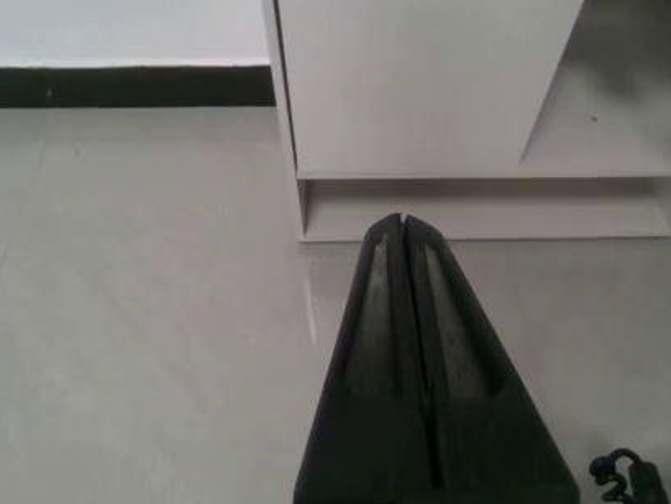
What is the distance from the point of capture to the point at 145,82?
0.686 meters

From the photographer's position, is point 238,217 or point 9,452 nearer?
point 9,452

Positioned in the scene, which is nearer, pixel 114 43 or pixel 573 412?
pixel 573 412

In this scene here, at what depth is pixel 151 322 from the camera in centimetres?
56.0

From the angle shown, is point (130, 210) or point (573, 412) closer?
point (573, 412)

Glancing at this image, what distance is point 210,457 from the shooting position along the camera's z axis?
0.490 meters

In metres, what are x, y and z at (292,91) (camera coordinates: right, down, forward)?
(-0.034, -0.127, 0.429)

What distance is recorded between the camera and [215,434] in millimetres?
501

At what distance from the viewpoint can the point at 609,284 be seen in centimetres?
57.8

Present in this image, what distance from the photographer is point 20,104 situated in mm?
707

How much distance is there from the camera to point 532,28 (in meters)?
0.386

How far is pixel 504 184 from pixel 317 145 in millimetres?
254

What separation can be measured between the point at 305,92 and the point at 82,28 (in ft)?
1.190

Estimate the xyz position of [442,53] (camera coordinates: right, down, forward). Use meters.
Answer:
(0.080, -0.149, 0.402)

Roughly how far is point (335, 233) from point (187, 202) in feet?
0.590

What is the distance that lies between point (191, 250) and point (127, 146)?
0.179 meters

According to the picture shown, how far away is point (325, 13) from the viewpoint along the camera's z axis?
1.237ft

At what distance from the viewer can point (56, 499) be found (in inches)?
18.75

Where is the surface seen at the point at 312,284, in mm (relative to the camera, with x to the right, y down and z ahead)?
(-25, 35, 581)

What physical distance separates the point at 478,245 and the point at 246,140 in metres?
0.313

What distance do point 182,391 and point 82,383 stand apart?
0.320ft
